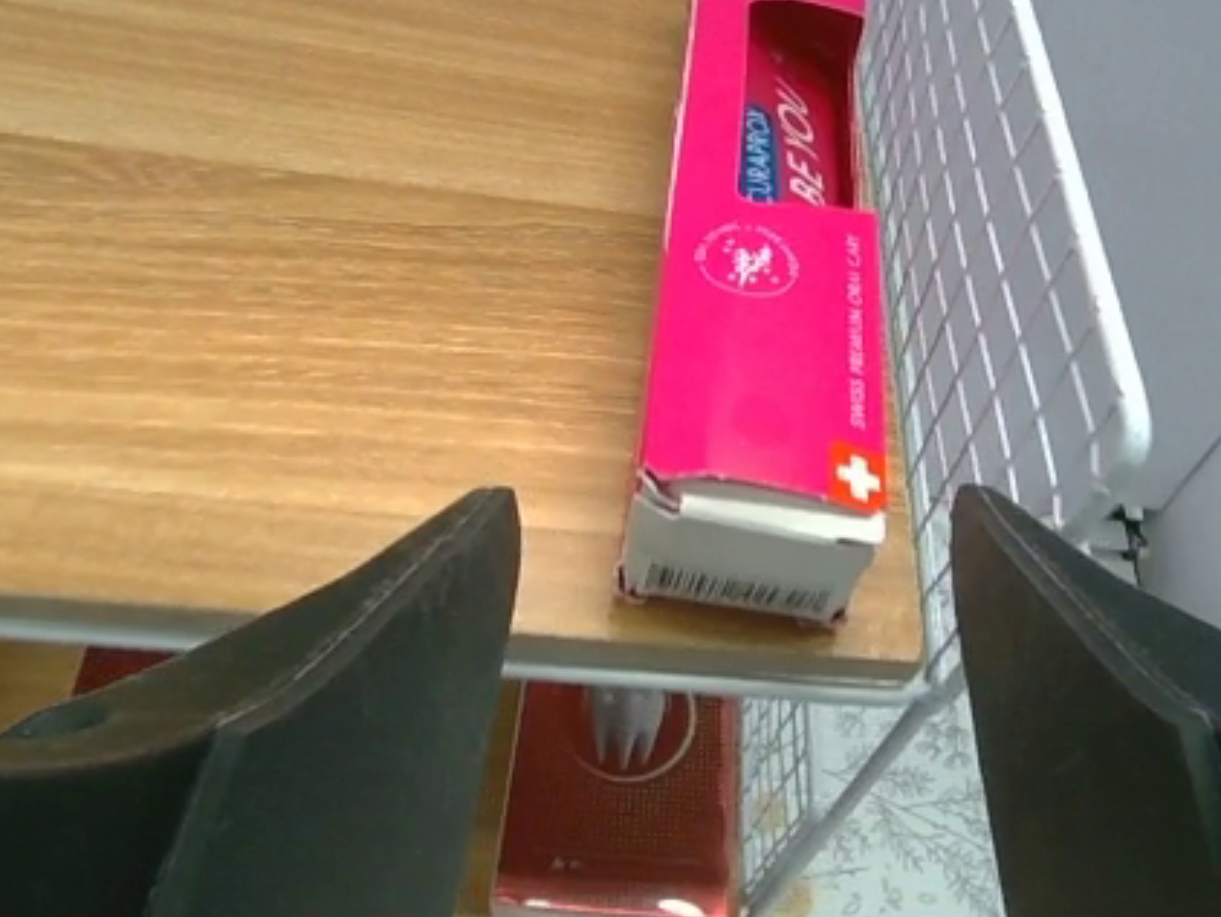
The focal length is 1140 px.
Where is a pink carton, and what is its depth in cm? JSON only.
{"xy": [762, 452], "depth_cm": 15.6}
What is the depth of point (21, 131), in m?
0.215
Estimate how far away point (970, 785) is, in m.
0.604
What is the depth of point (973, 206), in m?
0.195
